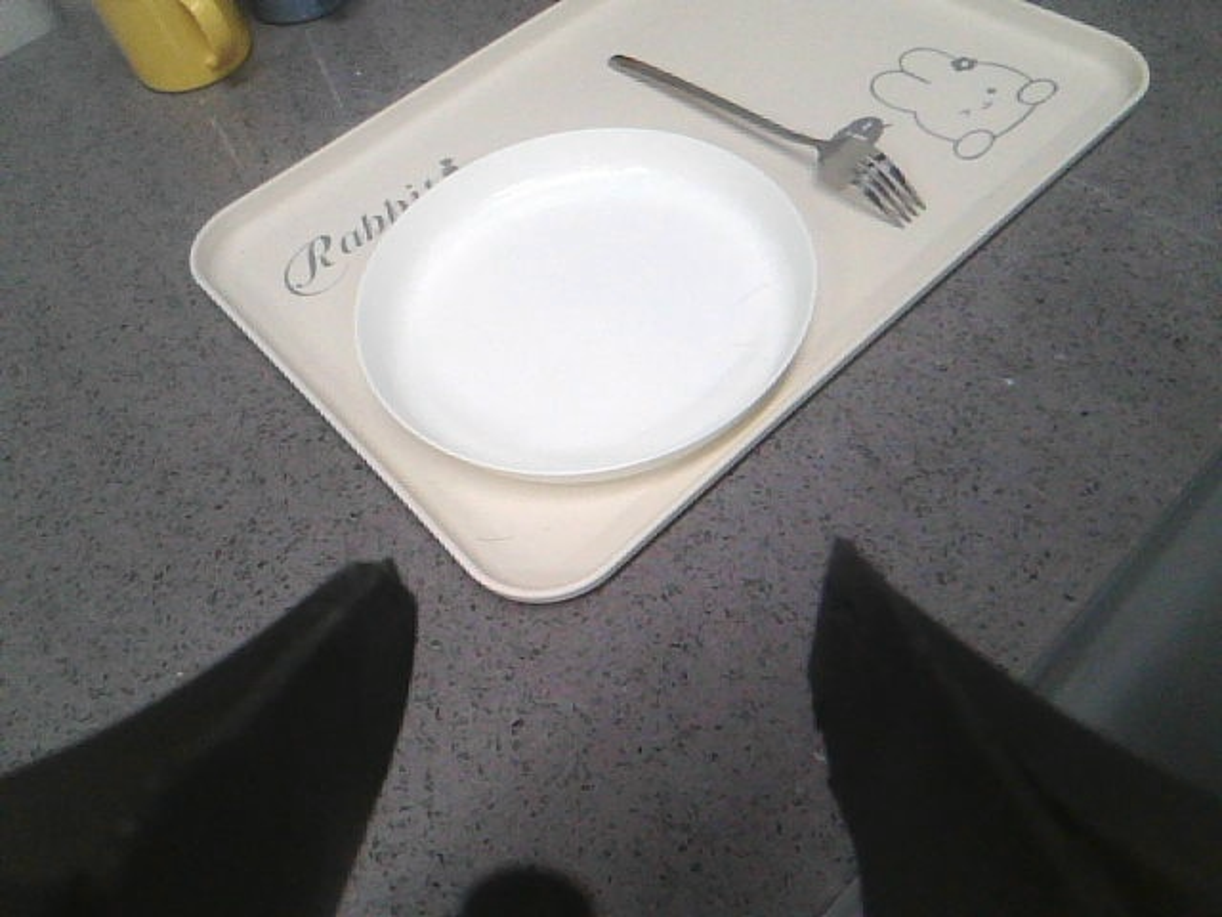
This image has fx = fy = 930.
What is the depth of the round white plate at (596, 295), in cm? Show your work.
Real size ≈ 18.0 cm
Opposite edges: (358, 304), (812, 304)
Apparent size = 812 - 358 = 454 px
Depth = focal length · real size / apparent size = 930 · 18.0 / 454 = 36.9 cm
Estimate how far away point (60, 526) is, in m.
0.361
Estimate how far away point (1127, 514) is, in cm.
30.8
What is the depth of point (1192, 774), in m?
0.260
